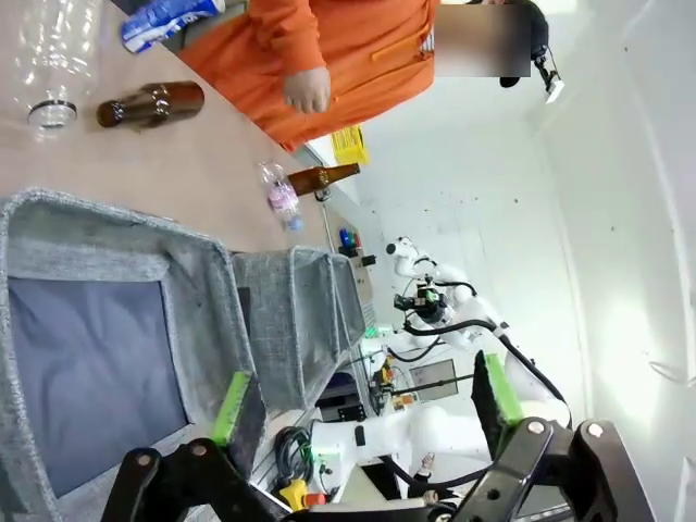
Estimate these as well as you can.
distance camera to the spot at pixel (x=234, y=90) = 0.760 m
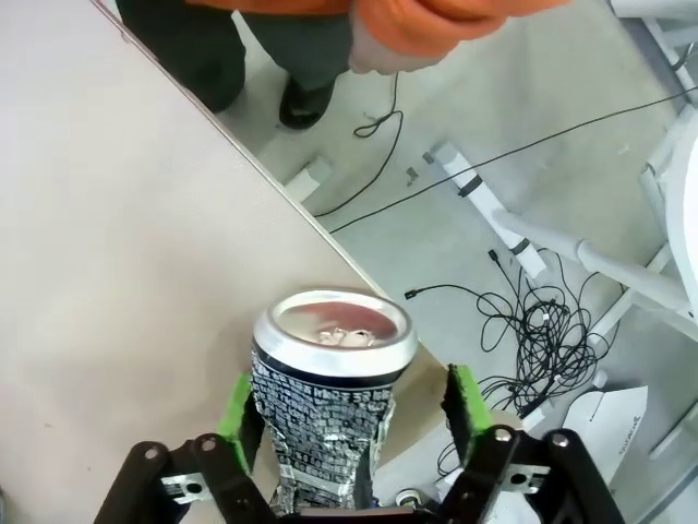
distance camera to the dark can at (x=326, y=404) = 0.103 m
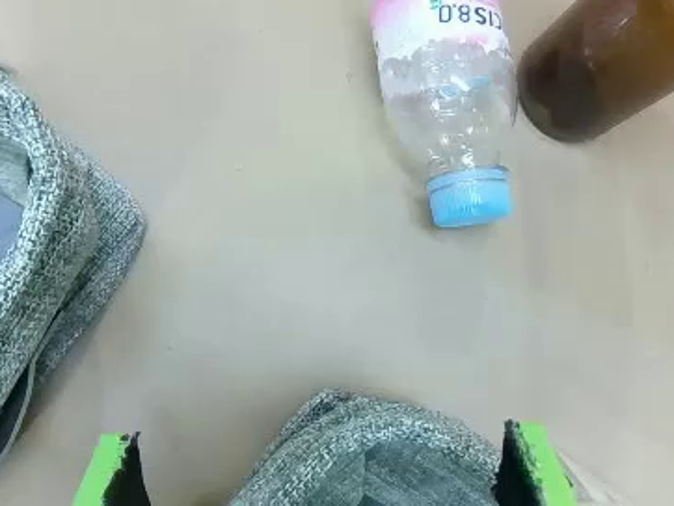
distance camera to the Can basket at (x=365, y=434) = 0.180 m
